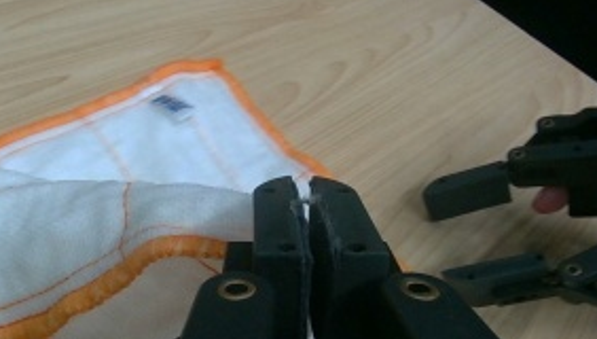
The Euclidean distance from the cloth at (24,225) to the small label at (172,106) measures 11 cm.
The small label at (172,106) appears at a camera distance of 24 cm.
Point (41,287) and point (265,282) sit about 10 cm from each other.
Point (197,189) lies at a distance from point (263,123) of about 12 cm.
